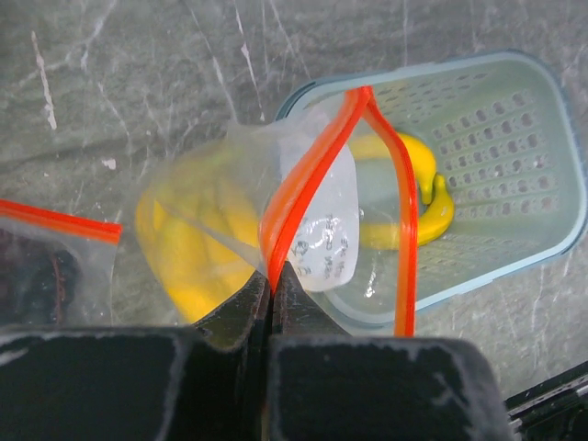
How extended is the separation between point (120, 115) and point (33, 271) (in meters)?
0.184

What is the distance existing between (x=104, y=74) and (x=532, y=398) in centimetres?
71.5

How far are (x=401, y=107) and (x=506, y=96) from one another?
106mm

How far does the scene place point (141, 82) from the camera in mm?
404

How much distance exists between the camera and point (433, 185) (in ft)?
1.594

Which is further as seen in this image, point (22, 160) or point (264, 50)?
point (264, 50)

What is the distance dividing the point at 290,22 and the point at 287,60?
1.99 inches

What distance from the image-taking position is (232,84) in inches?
16.98

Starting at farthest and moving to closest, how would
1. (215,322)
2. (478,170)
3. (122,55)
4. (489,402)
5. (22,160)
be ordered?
(478,170) → (122,55) → (22,160) → (215,322) → (489,402)

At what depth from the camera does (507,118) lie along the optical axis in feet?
1.251

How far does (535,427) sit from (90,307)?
2.014 feet

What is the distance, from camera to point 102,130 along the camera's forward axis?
0.391m

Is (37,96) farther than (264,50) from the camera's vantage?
No

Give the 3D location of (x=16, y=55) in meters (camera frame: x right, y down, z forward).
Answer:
(-0.290, -0.175, 0.372)

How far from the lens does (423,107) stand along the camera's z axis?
1.348ft

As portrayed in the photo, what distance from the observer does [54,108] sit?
1.244 ft

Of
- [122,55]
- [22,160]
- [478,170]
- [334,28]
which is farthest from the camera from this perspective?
[334,28]

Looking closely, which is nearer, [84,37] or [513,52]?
[513,52]

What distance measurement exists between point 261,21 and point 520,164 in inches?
13.65

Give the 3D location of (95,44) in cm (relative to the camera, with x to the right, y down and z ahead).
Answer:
(-21.9, -19.7, 39.3)

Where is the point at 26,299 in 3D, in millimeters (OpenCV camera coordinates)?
(-247, 71, 328)

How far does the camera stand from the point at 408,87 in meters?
0.328

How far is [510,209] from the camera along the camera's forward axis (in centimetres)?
40.2
